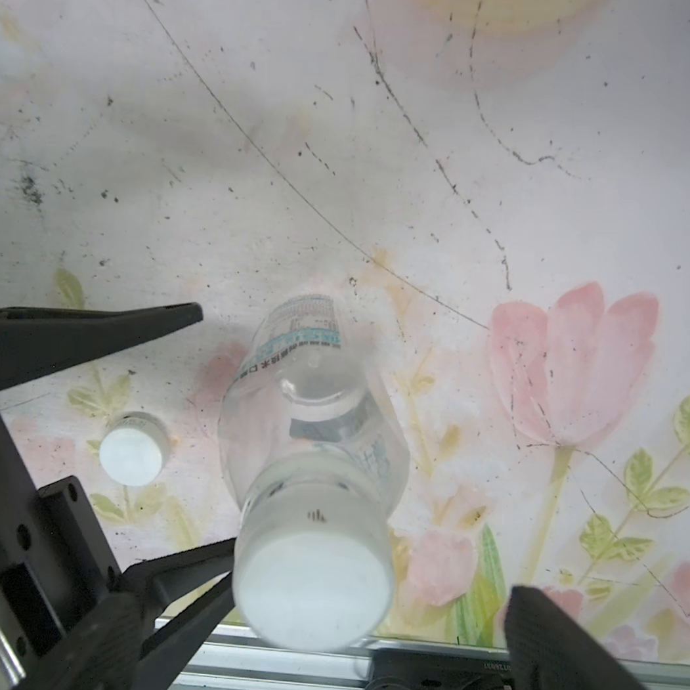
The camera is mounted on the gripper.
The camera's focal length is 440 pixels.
**Question:** If a depth map placed the shorter bottle at 334,548 at the distance where the white bottle cap at 133,447 really is, would the mapped distance for the shorter bottle at 334,548 be too low or too high?
**Answer:** too high

**Question:** If I'm looking into the lens and want the white bottle cap at 133,447 moved next to the shorter bottle at 334,548, do I move it to my right or left?
**Answer:** left

**Question:** If the shorter bottle at 334,548 should be pushed away from the white bottle cap at 133,447, do the fingers go on its left or right side in the camera image?
**Answer:** left

**Question:** Suppose the lens is sharp at the distance of the white bottle cap at 133,447. Is the shorter bottle at 334,548 blurry from being behind the focus or in front of the focus?
**Answer:** in front of the focus

